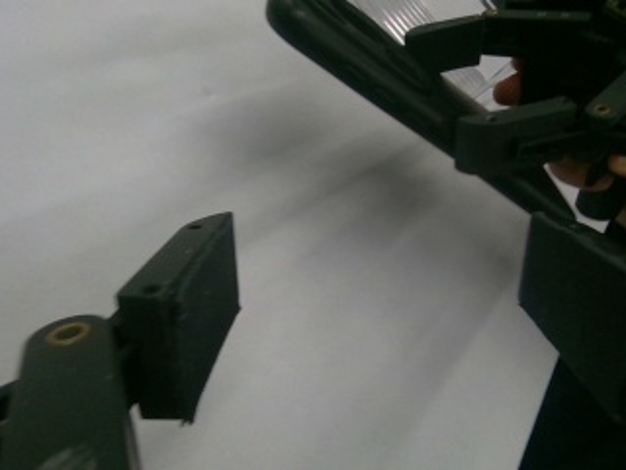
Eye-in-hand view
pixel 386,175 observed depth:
25.7cm
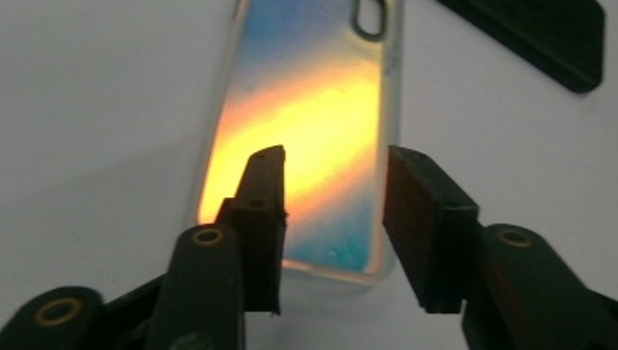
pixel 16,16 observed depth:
12.6cm
